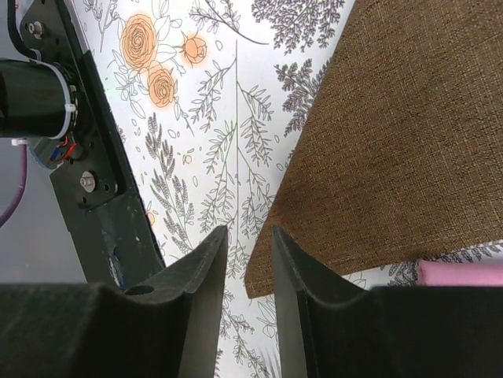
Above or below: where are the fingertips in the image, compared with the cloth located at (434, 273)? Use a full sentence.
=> In the image, the fingertips are above the cloth located at (434, 273).
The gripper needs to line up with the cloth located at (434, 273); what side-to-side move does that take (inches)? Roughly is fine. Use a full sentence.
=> The sideways correction needed to align the end effector with the cloth located at (434, 273) is 3 inches to the right.
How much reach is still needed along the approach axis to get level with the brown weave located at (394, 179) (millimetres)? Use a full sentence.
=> Along the tool axis, the brown weave located at (394, 179) sits beyond the tool tip by 21 millimetres.
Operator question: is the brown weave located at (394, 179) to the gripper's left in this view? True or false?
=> false
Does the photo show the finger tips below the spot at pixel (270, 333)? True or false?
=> False.
